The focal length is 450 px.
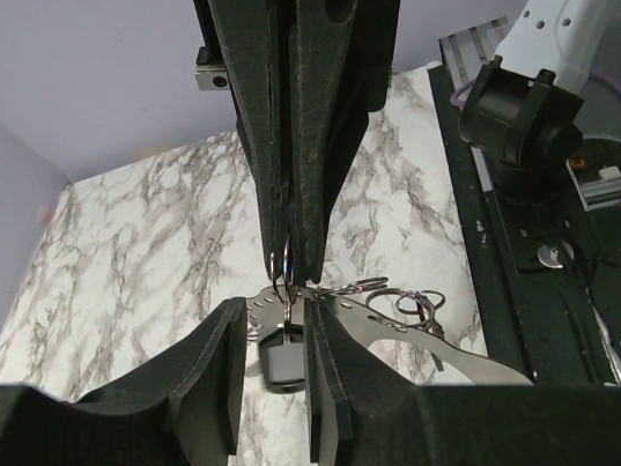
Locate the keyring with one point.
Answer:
(283,266)

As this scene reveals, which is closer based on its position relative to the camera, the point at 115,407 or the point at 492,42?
the point at 115,407

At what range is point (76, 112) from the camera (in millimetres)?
785

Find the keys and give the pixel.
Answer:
(430, 341)

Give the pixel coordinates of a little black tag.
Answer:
[283, 362]

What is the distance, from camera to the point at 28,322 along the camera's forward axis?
26.89 inches

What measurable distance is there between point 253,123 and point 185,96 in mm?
688

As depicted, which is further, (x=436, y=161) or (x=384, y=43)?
(x=436, y=161)

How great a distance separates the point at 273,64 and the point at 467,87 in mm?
517

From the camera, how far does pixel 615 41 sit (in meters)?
0.56

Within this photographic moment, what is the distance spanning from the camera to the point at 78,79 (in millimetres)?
735

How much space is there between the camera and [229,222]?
0.64 metres

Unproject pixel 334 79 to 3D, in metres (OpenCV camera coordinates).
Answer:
(0.007, -0.043, 0.129)

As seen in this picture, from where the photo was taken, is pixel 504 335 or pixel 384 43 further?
pixel 504 335

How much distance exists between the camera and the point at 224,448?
103 mm

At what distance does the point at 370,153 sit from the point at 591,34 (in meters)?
0.29

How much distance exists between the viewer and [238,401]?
127 mm

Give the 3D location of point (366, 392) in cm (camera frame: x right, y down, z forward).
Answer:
(0.9, 2.7, 7.4)

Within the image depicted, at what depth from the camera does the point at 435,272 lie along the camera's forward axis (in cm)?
47.3

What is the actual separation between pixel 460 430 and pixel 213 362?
0.07m
